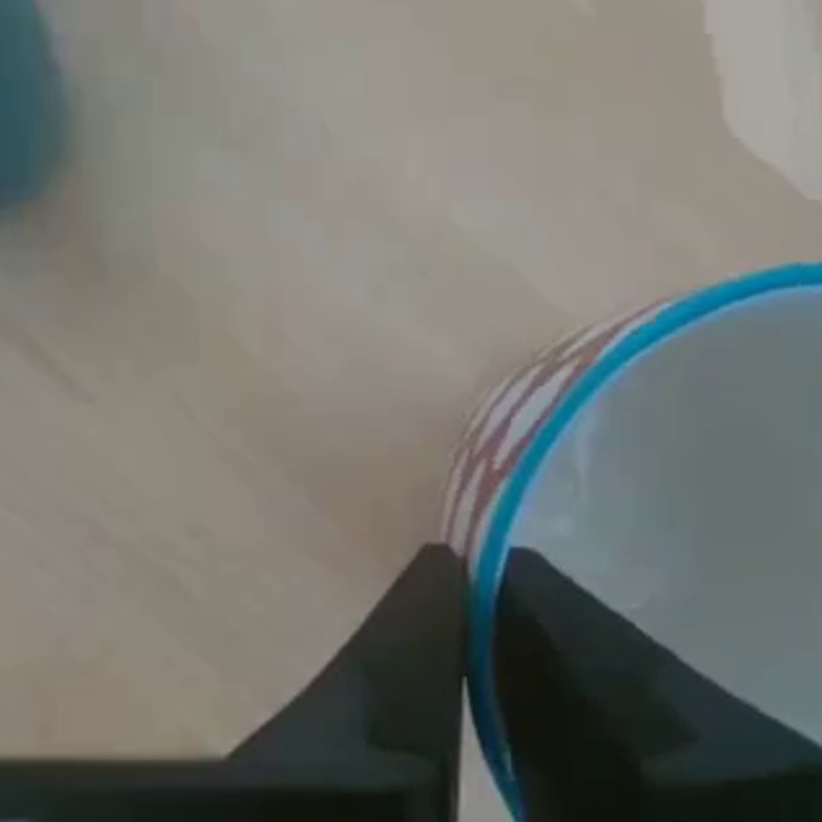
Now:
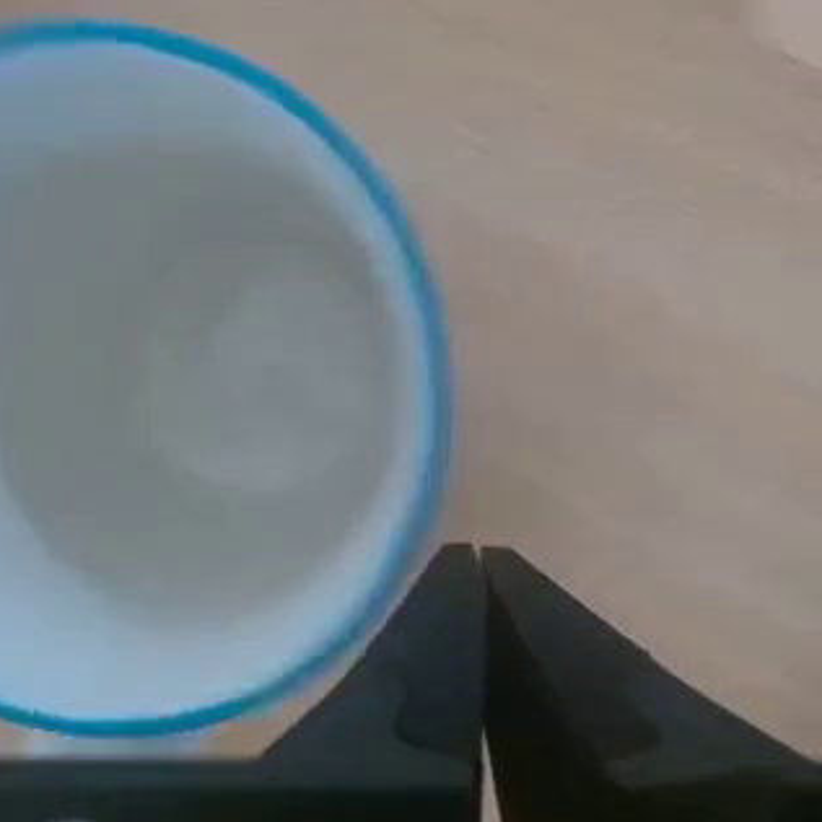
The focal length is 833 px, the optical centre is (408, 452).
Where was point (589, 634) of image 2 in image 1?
on the gripper
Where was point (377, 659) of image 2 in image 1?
on the gripper
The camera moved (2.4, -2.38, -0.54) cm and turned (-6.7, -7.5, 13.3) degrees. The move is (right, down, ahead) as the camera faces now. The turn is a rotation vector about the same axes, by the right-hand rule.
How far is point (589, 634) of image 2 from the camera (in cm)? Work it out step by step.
In image 1: it moves with the camera, so can't triangulate
Depth ≈ 7.8 cm
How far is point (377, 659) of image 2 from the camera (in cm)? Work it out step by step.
In image 1: it moves with the camera, so can't triangulate
Depth ≈ 7.2 cm
